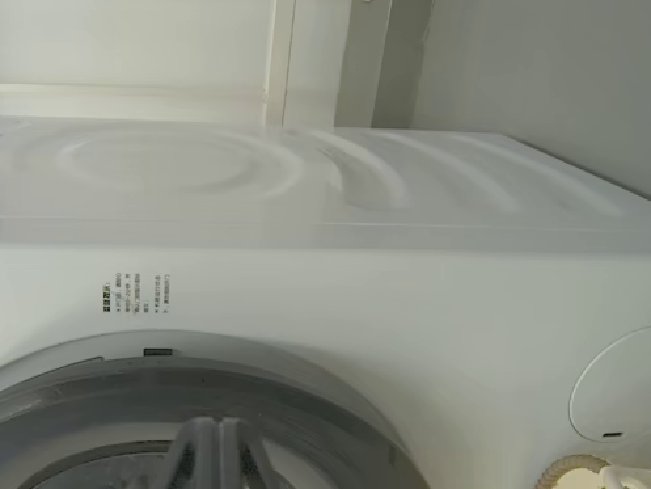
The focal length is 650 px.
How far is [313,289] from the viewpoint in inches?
16.81

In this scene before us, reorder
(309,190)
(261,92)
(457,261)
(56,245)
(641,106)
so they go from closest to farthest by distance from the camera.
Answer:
(56,245) → (457,261) → (309,190) → (641,106) → (261,92)

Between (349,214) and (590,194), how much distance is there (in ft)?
0.724

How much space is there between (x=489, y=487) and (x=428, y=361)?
144 millimetres

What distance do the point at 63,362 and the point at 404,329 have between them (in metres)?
0.230

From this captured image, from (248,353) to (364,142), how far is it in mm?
322

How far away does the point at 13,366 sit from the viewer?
0.394m

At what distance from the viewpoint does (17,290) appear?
380mm

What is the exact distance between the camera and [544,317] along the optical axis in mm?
478

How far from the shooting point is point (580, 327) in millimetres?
488

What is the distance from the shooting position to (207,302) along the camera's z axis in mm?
413

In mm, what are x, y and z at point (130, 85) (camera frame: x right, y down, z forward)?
(-342, -279, 1133)

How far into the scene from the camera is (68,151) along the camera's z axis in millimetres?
550

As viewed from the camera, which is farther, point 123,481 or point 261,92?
point 261,92

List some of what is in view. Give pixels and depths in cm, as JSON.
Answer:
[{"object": "washing machine", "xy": [278, 257], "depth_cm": 41.3}]

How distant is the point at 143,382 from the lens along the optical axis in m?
0.376

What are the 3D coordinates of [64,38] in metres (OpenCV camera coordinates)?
(-0.441, -0.353, 1.084)

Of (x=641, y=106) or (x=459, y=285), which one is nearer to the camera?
(x=459, y=285)
